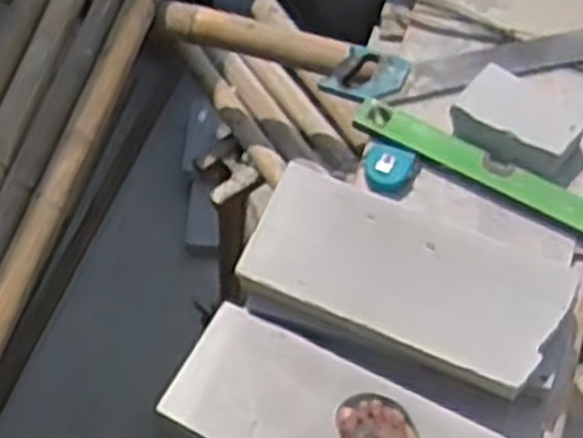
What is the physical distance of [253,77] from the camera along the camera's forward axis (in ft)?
6.441

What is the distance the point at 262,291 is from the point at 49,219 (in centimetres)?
43.0

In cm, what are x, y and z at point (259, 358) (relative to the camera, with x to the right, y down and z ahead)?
(-4.8, 20.9, 135.1)

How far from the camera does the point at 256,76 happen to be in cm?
194.8

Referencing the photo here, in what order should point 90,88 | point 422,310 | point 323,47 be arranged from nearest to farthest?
point 422,310 < point 90,88 < point 323,47

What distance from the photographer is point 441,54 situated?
1.634 meters

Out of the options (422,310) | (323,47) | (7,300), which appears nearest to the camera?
(422,310)

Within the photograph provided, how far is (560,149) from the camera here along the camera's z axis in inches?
55.91

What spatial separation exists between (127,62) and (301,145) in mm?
437

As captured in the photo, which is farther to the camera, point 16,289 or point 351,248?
point 16,289

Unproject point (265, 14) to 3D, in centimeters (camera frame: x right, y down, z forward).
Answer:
(-5.8, -46.2, 208.7)

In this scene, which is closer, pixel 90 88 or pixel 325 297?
pixel 325 297

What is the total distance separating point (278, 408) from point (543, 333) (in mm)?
395

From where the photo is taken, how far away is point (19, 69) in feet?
5.597

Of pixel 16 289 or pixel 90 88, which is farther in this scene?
pixel 90 88

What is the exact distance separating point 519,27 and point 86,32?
798mm

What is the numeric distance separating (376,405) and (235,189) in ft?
2.720

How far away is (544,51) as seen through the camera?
158.3 centimetres

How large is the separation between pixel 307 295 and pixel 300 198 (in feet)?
0.482

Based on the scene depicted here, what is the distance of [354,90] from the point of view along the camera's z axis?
1567mm

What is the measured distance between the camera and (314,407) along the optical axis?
1318 millimetres

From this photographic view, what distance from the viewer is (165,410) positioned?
1.331 meters

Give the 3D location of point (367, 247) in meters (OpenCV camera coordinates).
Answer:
(0.113, 0.042, 1.344)
